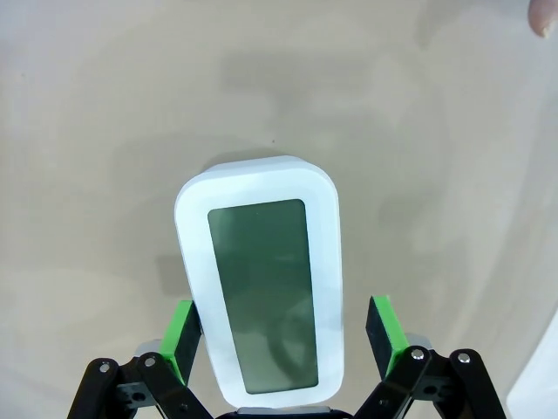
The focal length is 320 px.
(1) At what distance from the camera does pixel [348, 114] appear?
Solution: 17cm
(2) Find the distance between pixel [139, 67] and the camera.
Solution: 15cm
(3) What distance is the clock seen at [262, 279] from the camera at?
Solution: 14cm
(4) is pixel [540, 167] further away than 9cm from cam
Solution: Yes
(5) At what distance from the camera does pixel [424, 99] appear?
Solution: 17cm
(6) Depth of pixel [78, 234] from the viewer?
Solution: 17cm
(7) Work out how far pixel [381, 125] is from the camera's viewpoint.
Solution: 17cm
